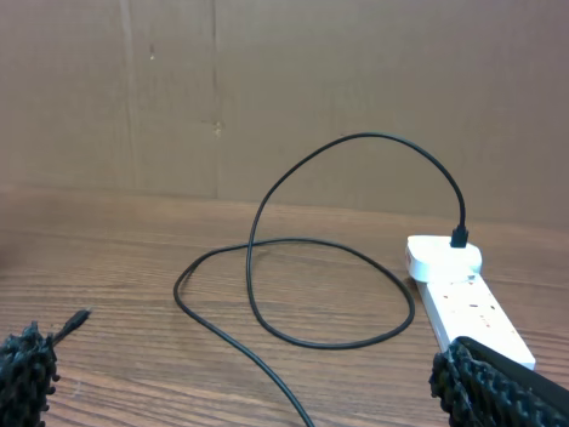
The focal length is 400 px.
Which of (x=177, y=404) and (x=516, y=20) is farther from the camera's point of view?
(x=516, y=20)

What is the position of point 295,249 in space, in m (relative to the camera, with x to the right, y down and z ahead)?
(0.013, 0.046, 0.512)

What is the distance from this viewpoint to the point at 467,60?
0.541m

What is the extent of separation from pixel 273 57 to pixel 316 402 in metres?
0.456

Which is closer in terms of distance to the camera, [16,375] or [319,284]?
[16,375]

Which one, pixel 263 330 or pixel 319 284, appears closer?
pixel 263 330

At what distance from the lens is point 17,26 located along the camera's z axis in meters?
0.586

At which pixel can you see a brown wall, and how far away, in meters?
(358,78), 0.565 meters

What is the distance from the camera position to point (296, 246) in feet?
1.703

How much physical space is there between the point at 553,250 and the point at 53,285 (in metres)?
0.621

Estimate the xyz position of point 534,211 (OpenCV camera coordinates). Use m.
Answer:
(0.369, -0.003, 0.608)

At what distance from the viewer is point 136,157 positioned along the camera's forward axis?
2.117 ft

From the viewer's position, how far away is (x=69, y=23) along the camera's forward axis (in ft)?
1.899

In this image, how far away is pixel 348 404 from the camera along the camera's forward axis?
0.996ft

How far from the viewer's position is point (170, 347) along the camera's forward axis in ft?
1.135

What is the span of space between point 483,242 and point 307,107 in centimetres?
30.8

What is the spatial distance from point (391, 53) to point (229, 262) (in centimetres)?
35.9

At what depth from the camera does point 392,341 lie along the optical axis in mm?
367
